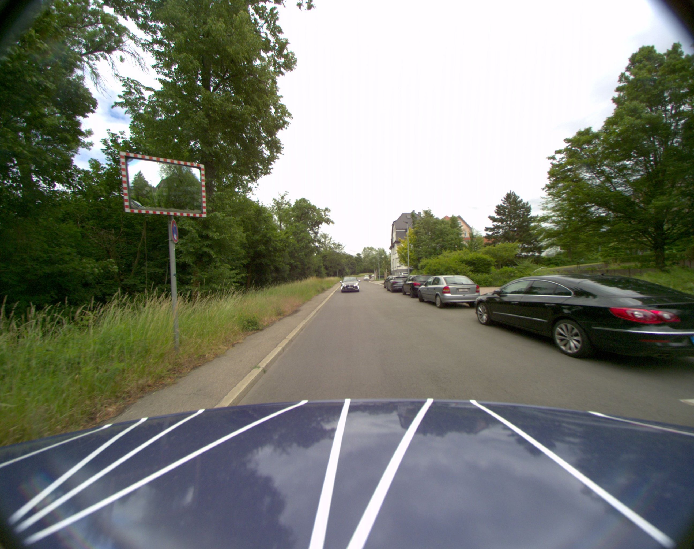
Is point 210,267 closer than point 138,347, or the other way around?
point 138,347

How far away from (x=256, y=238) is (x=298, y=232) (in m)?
22.5

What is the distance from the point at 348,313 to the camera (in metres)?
10.9

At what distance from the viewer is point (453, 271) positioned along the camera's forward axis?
71.6 feet

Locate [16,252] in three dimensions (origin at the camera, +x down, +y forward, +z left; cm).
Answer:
(-87, 864, 1178)

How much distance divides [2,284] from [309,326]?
33.6ft

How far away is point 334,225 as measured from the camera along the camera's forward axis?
48.9 m

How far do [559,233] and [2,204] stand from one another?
2344 cm

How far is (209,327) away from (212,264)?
532 cm

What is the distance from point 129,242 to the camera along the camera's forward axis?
1496 centimetres

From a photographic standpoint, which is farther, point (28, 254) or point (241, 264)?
point (241, 264)

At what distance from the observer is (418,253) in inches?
1461

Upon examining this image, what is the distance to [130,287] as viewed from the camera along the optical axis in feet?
49.3

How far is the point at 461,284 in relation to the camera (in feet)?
34.6

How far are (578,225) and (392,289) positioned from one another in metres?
12.3

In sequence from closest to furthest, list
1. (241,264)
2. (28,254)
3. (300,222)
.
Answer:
(28,254)
(241,264)
(300,222)

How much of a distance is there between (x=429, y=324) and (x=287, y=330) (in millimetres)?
4518

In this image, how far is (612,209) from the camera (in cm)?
1215

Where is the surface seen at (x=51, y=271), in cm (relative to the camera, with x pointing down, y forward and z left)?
(-22, 909, 1107)

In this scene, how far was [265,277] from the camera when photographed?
89.1 ft

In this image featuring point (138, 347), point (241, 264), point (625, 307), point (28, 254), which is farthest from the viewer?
point (241, 264)

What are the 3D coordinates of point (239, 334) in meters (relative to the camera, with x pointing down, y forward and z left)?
(1.48, 6.24, 2.79)

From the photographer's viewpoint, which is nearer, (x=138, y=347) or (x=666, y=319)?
(x=666, y=319)
